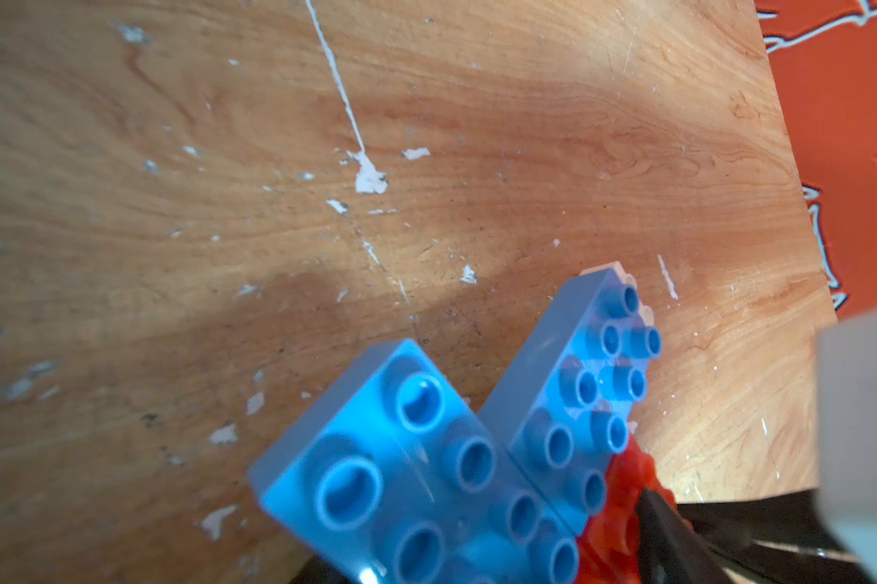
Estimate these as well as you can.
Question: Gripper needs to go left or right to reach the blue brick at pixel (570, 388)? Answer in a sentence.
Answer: The blue brick at pixel (570, 388) lies to the gripper's right.

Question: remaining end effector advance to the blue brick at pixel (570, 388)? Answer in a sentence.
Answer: Along the gripper's pointing direction, the blue brick at pixel (570, 388) lies ahead of the fingertips by 0.008 meters.

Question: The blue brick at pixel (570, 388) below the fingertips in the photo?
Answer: No.

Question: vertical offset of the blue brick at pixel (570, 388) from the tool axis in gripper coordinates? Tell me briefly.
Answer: It's 0.032 meters up.

